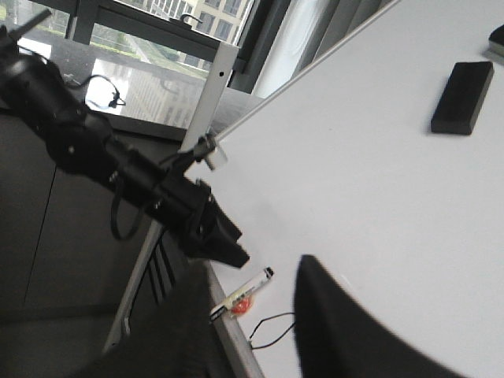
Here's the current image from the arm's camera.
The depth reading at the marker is 52.9 centimeters.
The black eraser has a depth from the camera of 52.1 centimeters.
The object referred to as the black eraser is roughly 11.2 centimeters long.
